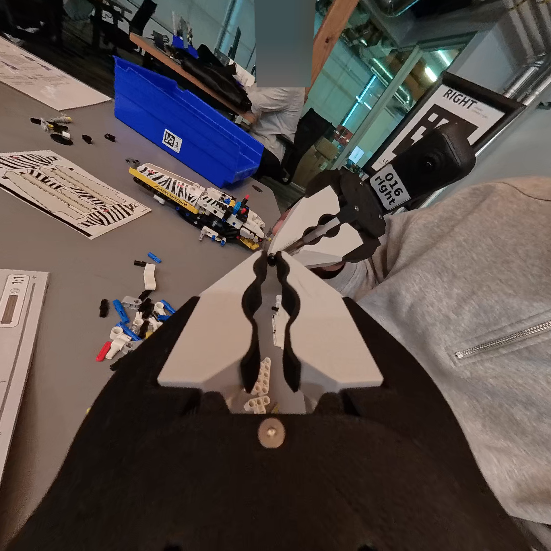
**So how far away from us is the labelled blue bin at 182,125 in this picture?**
46.6 centimetres

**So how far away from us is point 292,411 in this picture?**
22.6 centimetres

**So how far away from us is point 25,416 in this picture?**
13.2 centimetres

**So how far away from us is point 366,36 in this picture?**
445.0 centimetres

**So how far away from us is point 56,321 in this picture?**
17.3 centimetres

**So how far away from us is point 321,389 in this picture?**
6.8 centimetres

